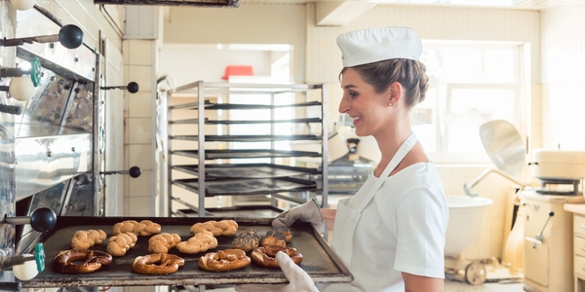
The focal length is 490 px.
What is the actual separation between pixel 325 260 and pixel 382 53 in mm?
644

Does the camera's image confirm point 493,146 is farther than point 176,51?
No

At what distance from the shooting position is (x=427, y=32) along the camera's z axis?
18.4 ft

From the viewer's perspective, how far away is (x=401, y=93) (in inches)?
58.9

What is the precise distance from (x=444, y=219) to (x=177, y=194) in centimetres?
679

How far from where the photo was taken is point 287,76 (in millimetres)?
7082

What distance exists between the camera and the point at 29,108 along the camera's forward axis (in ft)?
4.86

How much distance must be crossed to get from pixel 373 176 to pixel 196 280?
2.36 feet

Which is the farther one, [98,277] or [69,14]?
[69,14]

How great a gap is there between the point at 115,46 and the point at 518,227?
4.65 metres

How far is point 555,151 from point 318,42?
261 cm

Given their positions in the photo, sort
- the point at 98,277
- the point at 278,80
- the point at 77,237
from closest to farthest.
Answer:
the point at 98,277
the point at 77,237
the point at 278,80

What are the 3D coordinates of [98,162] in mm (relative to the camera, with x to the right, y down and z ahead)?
(-851, 71, 2172)

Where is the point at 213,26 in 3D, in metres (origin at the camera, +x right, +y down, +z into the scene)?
(-0.86, -1.29, 5.33)

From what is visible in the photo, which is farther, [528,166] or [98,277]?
[528,166]

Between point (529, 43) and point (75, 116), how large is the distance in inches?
214

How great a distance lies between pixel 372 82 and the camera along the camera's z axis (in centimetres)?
150

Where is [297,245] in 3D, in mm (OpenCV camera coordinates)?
(18, 332, 1642)

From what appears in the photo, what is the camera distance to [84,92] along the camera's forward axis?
6.91 ft

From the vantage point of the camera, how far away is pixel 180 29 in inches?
207

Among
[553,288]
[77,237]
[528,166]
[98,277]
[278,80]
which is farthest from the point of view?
[278,80]

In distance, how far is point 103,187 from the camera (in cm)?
254

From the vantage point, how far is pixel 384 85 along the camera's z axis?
149 centimetres
